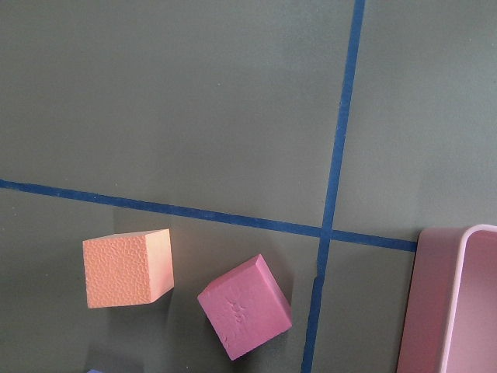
the orange cube near (129, 267) width across - 8.2 cm
the red cube near (245, 305) camera distance - 30.8 cm
Euclidean distance the red cube near (245, 305) to the orange cube near (129, 267) - 10.7 cm
the orange cube near (129, 267) depth value - 31.7 cm
